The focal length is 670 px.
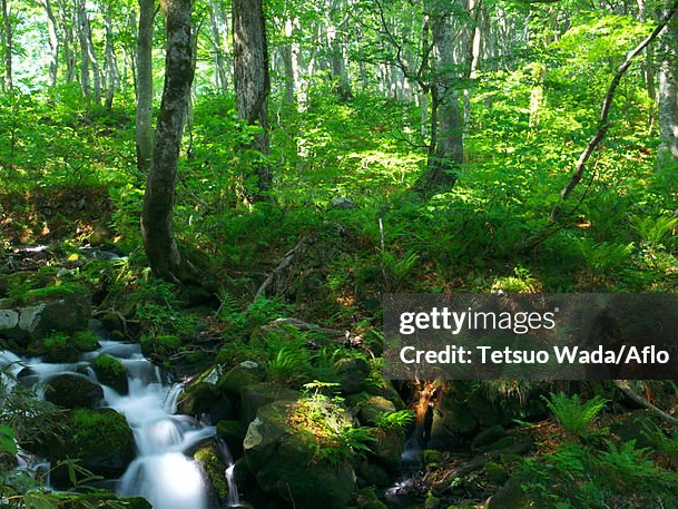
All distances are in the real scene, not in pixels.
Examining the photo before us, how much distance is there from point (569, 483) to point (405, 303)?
305 centimetres

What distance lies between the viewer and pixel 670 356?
858 cm

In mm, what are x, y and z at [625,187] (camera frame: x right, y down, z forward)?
(4490, -1082, 11119)

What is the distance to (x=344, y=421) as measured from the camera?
730 centimetres

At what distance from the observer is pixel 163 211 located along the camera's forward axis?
901cm

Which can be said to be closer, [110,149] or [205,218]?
[205,218]

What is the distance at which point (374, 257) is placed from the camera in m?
10.0

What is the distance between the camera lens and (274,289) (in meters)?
10.0

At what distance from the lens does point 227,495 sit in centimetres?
716

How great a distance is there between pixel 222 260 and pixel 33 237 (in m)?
4.87

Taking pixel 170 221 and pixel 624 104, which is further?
pixel 624 104

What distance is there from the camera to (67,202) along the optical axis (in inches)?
536

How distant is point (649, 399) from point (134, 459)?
5.90 meters

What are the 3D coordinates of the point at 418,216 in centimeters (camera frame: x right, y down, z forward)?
(118, -59, 1041)

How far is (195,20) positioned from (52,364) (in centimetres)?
1289

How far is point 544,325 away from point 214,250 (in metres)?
5.18

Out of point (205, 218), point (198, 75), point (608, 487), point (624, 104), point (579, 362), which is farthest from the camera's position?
point (198, 75)

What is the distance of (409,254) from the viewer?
31.6 ft

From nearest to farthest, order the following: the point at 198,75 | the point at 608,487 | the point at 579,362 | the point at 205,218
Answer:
the point at 608,487, the point at 579,362, the point at 205,218, the point at 198,75

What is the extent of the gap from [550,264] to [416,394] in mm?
2873

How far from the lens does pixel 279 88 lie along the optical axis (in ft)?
77.7

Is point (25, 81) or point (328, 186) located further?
point (25, 81)

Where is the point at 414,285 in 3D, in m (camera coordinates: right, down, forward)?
(1.02, 0.42, 9.51)
